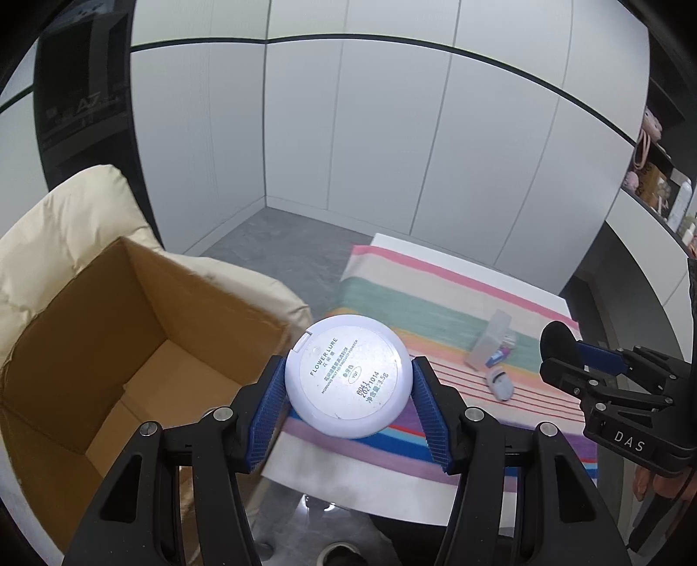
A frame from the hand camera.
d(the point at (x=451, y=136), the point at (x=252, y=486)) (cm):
125.1
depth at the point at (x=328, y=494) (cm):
24.5
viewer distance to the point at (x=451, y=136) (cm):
91.9
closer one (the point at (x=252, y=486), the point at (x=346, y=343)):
point at (x=346, y=343)
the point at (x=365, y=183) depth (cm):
123.4
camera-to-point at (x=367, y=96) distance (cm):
93.3
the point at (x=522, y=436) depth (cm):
6.2
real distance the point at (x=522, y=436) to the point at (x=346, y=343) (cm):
7.9
